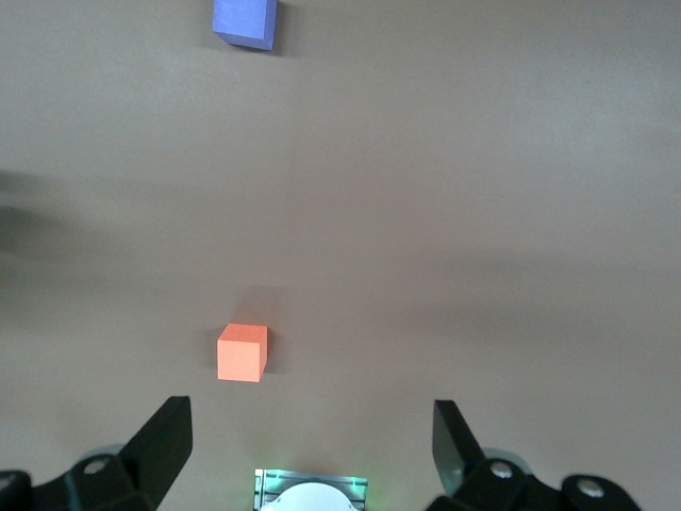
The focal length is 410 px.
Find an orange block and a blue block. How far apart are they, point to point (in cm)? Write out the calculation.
Orange block: pixel (242, 343), depth ≈ 58.5 cm
Blue block: pixel (245, 21), depth ≈ 47.3 cm
Gap in the image plane ≈ 39.6 cm
Depth gap = 58.5 - 47.3 = 11.2 cm
Straight-line distance = sqrt(gap in the image plane^2 + depth gap^2) = sqrt(39.6^2 + 11.2^2) = 41.2 cm
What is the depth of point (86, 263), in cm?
61.0
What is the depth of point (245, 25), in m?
0.473
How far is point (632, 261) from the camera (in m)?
0.613
